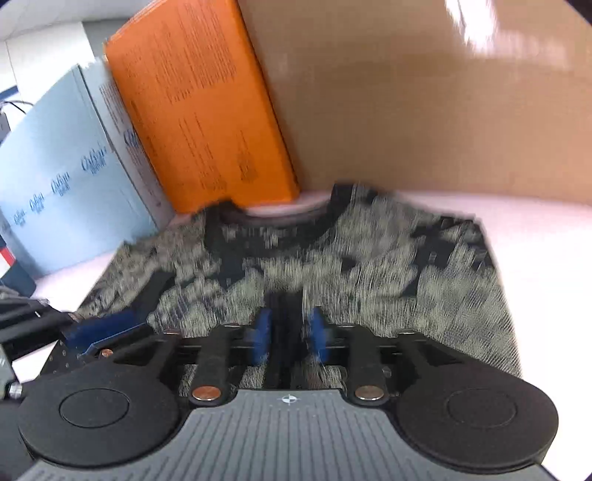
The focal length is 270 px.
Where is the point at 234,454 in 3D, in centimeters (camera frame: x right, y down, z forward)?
(-1.0, 3.7, 4.0)

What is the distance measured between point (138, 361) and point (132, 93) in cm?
32.8

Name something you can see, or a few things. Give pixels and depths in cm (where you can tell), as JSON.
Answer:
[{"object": "orange box", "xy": [200, 110]}, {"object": "large brown cardboard box", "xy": [426, 92], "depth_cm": 19.9}, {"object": "T-shirt", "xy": [370, 266]}, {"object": "white table", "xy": [536, 240]}, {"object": "light blue box", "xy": [55, 166], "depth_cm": 27.8}]

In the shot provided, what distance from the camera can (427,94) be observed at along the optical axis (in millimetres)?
200

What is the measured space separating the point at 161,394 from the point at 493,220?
0.815ft

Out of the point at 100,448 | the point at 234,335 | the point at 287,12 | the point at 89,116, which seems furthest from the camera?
the point at 89,116

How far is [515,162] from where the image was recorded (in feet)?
0.663

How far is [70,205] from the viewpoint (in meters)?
0.316

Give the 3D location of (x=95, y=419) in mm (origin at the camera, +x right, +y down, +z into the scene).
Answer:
(-42, 37, 41)

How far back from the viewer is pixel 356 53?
0.645 ft

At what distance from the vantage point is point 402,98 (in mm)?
210

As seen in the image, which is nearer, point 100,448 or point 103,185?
point 100,448

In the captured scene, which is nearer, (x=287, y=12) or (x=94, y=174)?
(x=287, y=12)

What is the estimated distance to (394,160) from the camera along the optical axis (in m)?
0.249

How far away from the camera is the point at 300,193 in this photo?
0.308 metres

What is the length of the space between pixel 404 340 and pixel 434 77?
0.231 meters

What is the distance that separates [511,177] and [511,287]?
15.1cm

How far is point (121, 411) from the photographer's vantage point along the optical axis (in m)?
0.044
